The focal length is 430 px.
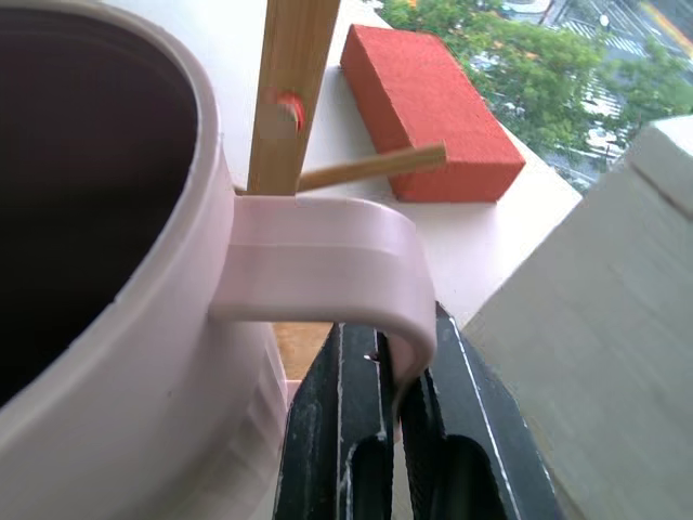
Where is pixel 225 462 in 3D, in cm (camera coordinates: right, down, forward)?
(-2.2, 3.9, 8.2)

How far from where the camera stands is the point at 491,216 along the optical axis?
0.378 metres

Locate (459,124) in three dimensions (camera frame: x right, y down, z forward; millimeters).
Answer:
(102, -117, 367)

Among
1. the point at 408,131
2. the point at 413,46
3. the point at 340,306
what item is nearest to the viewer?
the point at 340,306

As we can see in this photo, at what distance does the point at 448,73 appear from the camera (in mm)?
420

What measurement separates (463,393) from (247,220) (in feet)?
0.135

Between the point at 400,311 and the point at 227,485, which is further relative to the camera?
the point at 227,485

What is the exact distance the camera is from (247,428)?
0.084 m

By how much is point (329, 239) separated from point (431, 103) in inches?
13.81

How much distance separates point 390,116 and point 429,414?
1.096ft

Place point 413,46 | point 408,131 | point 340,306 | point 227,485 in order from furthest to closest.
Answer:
point 413,46
point 408,131
point 227,485
point 340,306

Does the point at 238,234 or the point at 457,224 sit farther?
the point at 457,224

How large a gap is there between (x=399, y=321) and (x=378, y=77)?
370 mm

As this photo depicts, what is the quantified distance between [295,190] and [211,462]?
0.125 meters

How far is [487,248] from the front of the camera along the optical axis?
1.154 feet

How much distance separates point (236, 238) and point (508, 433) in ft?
0.155

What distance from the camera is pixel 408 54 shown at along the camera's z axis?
0.421m

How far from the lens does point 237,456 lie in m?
0.086

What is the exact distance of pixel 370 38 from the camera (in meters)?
0.423

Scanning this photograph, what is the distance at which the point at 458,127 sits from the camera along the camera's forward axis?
14.31 inches

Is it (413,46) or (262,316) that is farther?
(413,46)

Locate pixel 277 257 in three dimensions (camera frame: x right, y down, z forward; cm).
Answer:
(-0.9, 0.0, 6.0)

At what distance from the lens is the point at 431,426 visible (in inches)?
2.42
